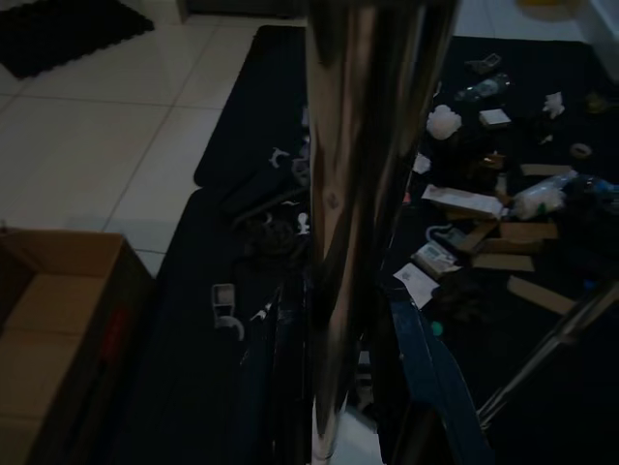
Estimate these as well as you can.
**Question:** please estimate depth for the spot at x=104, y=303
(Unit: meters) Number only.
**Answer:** 0.65

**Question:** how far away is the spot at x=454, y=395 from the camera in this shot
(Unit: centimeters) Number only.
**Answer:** 6

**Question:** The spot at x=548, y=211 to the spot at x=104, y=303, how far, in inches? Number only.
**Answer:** 38

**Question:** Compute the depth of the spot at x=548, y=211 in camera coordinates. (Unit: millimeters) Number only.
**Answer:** 928

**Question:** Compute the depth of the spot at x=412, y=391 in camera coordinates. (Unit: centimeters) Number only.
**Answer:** 6

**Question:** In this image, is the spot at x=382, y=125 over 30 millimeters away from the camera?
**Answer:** Yes.

